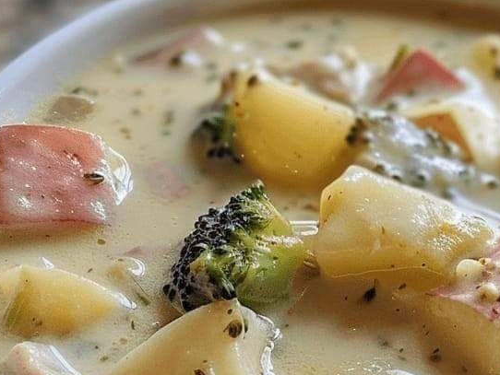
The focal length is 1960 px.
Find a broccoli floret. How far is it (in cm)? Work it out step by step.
Position in the image: (235, 254)
Edge pixels: (168, 298), (289, 224)
Size in pixels = sqrt((289 - 168)^2 + (298 - 224)^2) = 142 px
Physical size: about 2.2 cm
Distance from the camera = focal length * physical size / size in pixels = 1960 * 2.2 / 142 = 30.4 cm
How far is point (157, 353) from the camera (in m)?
0.289
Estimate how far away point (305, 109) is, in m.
0.331
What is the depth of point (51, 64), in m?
0.342
